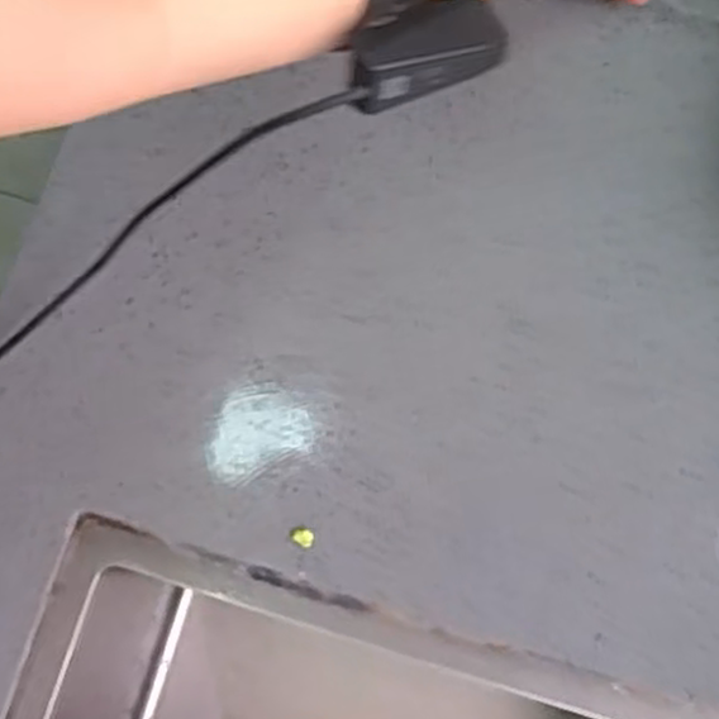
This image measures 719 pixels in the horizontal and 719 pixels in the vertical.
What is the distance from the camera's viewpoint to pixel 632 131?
20.40 inches

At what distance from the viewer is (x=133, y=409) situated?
50.4 cm

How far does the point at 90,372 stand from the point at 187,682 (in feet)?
0.888

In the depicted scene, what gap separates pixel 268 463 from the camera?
0.502m

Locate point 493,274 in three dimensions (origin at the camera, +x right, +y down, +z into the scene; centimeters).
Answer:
(7.5, -4.8, 50.8)

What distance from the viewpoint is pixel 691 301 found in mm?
500

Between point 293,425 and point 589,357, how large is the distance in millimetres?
165

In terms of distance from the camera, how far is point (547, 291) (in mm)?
503

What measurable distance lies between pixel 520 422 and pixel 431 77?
200 millimetres

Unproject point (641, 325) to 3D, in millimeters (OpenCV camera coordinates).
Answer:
(154, -19, 499)

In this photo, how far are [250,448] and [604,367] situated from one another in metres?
0.196

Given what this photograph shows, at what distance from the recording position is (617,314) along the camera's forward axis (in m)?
0.500

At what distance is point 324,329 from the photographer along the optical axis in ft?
1.669

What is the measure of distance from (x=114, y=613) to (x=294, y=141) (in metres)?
0.301

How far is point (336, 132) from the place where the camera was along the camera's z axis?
0.520 m

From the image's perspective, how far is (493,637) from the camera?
481 mm

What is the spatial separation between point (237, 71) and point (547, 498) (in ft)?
0.890

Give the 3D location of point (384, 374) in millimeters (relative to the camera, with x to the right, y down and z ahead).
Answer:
(14, 7, 505)
